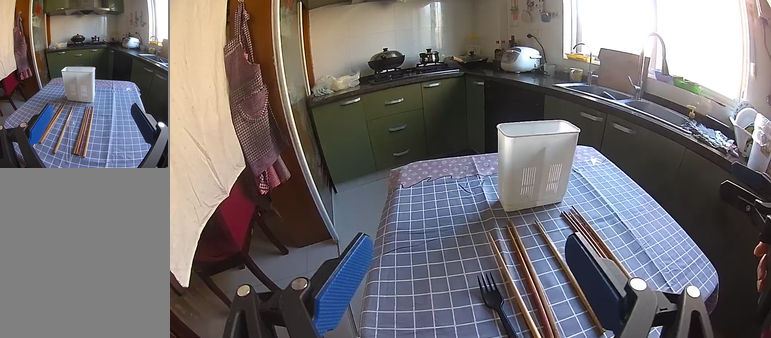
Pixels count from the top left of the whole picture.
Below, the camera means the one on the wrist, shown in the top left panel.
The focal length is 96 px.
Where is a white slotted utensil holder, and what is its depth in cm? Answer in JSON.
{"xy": [79, 84], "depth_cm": 40.3}
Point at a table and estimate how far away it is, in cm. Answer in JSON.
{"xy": [119, 115], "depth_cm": 35.5}
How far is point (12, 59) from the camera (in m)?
0.97
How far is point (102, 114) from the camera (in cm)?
37.0
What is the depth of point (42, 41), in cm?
152.7
